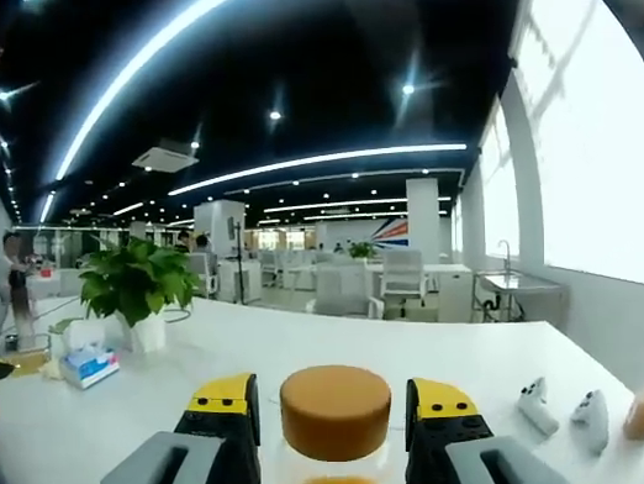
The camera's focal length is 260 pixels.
farther object (pixel (159, 294) | pixel (163, 99)) ... Pixel (163, 99).
direct distance pixel (279, 50)–pixel (485, 401) ... 2.82 meters.
closer: pixel (553, 359) or pixel (485, 401) ... Pixel (485, 401).
pixel (417, 111) or pixel (279, 50) in front ... Pixel (279, 50).
pixel (543, 225) depth ... 1.39 meters.
